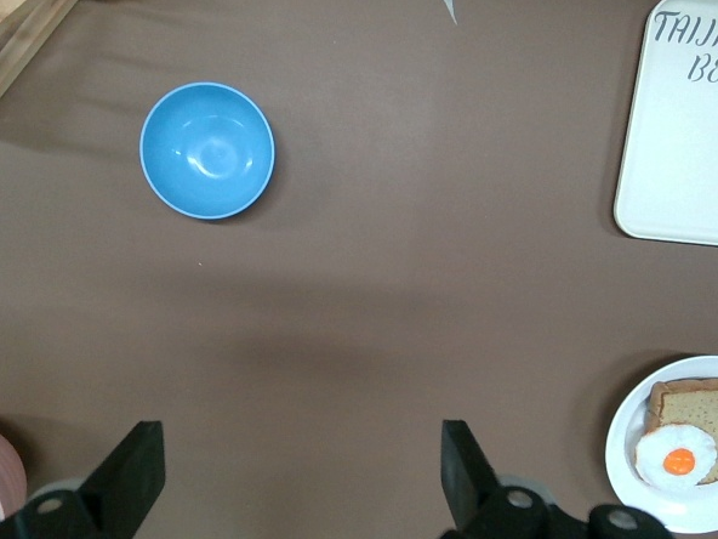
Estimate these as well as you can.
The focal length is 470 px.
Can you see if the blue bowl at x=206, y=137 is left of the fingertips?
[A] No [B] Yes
[B] Yes
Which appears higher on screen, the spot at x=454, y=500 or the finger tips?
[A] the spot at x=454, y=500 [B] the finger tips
[B] the finger tips
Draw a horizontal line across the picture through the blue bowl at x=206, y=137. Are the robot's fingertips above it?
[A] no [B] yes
[A] no
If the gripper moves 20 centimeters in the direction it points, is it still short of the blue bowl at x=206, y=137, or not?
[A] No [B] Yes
[B] Yes
